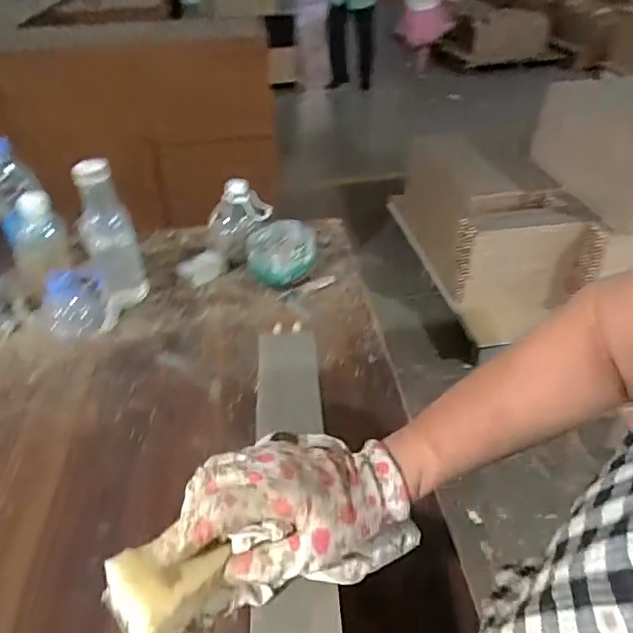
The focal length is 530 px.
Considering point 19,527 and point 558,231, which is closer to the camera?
point 19,527

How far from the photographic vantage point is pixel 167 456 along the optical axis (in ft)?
1.933

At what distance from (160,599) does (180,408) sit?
365 millimetres

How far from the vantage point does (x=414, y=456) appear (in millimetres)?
353

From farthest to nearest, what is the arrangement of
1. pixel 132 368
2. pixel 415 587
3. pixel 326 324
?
pixel 326 324 > pixel 132 368 > pixel 415 587

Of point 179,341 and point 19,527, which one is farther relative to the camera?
point 179,341

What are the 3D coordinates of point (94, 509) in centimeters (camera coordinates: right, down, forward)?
(-23.0, 20.0, 54.5)

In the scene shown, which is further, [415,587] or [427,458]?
[415,587]

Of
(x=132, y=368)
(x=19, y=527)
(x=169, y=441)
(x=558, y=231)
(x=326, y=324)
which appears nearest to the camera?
(x=19, y=527)

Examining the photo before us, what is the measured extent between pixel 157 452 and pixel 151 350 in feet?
0.533

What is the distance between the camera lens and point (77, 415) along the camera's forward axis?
0.613 metres

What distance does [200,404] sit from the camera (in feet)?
2.094

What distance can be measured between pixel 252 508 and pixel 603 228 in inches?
68.84

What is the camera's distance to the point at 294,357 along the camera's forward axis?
1.736 ft

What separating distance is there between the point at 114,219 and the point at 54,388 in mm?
241

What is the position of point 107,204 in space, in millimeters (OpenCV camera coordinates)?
(-284, -152, 715)

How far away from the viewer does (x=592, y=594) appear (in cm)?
22.6

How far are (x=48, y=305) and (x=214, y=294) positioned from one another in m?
0.231

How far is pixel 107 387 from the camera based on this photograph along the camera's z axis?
2.132ft

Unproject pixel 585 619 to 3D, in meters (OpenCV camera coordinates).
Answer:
(0.117, 0.131, 0.228)

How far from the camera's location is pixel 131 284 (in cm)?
79.9

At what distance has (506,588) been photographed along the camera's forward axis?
1.132 feet

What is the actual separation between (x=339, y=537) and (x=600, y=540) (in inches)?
5.76
